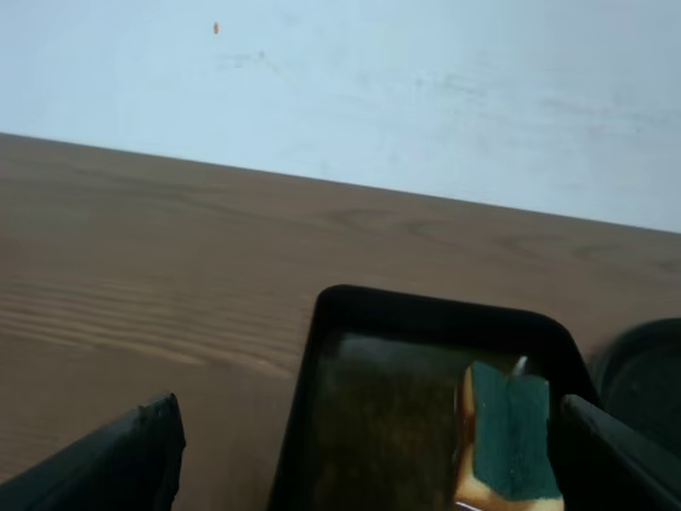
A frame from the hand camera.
Straight-line range from the fingertips to the wet small tray located at (396, 342): ten inches.
